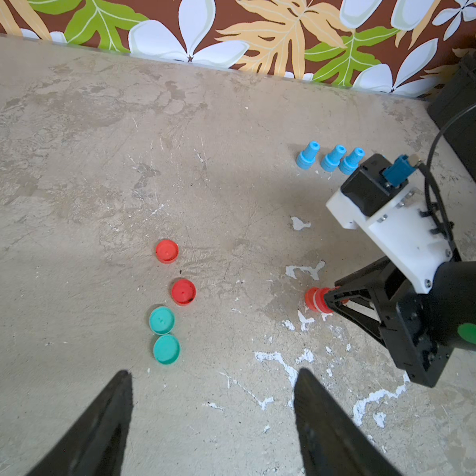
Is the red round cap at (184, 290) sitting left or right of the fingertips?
left
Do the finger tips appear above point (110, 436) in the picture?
yes
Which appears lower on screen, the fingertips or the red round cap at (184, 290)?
the fingertips
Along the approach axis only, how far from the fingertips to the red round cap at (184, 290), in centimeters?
17.4
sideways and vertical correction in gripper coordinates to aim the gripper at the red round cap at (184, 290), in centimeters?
left by 3.5; down by 9.7
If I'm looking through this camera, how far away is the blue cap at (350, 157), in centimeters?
43.2
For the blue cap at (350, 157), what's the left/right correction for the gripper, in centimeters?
right by 21.8
